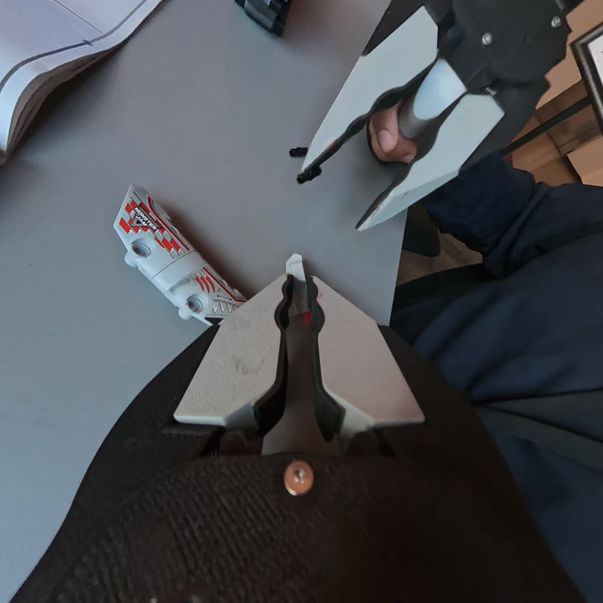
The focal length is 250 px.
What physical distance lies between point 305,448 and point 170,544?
0.356 ft

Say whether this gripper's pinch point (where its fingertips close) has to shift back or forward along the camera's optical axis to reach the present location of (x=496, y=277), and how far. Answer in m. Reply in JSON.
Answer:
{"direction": "forward", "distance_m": 0.198}

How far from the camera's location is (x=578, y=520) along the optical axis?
0.512 ft

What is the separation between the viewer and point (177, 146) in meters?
0.144

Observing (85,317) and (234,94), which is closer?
(85,317)

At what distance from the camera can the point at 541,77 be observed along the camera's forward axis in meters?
0.139

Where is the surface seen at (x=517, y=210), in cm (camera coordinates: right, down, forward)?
(26.3, -11.0, 30.8)

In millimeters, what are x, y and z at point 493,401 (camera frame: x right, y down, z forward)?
(163, 85, 215)

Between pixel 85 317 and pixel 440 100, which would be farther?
pixel 440 100

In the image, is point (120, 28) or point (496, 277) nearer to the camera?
point (120, 28)

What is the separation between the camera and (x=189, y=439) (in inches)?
2.36

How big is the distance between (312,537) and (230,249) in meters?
0.132

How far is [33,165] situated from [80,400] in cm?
10.2

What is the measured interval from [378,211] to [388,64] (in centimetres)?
7.4

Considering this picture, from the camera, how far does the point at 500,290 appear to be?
0.257 metres

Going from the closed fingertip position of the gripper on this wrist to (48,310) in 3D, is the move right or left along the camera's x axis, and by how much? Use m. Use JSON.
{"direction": "left", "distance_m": 0.099}

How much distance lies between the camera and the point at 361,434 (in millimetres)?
60

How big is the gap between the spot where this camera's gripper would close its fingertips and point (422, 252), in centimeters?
31.7

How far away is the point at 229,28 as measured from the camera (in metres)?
0.188

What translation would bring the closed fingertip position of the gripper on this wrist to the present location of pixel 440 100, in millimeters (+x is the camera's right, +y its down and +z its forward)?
(90, -115, 11)

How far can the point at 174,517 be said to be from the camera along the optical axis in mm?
45

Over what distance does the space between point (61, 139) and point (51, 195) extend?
2.9 cm

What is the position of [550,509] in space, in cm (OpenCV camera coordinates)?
(16.5, 13.8, 16.7)

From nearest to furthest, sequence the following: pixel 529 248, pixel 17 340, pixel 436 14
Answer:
pixel 17 340, pixel 436 14, pixel 529 248

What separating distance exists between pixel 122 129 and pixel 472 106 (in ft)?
0.617

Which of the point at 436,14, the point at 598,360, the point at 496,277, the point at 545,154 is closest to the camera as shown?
the point at 436,14

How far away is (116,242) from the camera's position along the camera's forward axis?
11.7 cm
